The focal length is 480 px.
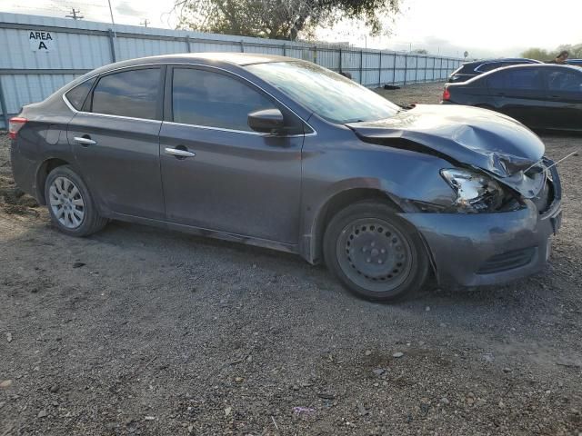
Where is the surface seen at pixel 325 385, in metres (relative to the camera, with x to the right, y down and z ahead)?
(0.18, 0.89, 2.56)

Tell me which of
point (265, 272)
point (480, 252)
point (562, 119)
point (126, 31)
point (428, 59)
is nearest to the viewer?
point (480, 252)

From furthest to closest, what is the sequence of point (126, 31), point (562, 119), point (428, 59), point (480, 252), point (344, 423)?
point (428, 59), point (126, 31), point (562, 119), point (480, 252), point (344, 423)

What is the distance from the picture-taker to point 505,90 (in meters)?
10.1

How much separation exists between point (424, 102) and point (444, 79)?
29.6m

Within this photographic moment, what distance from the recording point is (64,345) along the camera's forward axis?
2.99 m

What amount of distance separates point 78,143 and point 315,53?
20.2 metres

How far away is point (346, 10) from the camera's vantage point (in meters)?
26.7

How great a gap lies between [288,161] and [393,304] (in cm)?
126

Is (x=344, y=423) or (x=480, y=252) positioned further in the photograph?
(x=480, y=252)

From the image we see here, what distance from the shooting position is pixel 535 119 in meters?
9.88

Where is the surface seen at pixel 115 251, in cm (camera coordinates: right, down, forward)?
(-163, 31, 452)

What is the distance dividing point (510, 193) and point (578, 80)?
316 inches

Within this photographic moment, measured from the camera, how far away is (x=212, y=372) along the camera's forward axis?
2691 mm

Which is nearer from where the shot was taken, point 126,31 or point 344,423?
point 344,423

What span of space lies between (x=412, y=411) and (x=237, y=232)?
199 cm

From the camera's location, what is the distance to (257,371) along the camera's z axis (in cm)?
269

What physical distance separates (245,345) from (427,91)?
89.7 feet

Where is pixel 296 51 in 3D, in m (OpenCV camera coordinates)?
(0.23, -7.54, 21.88)

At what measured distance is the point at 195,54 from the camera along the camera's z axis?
4.17 metres

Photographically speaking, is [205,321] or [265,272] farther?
[265,272]

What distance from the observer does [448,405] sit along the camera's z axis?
2.38 metres

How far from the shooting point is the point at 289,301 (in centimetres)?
350
